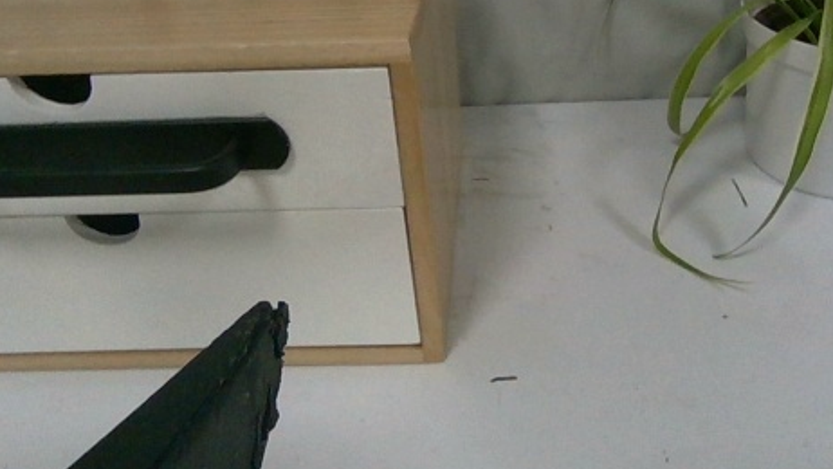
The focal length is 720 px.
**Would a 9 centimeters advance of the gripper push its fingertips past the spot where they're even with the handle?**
Nope.

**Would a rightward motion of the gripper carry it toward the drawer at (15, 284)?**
Nope.

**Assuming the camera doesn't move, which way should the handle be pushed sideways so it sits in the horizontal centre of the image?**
Right.

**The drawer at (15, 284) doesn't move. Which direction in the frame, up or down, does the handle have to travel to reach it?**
Down.

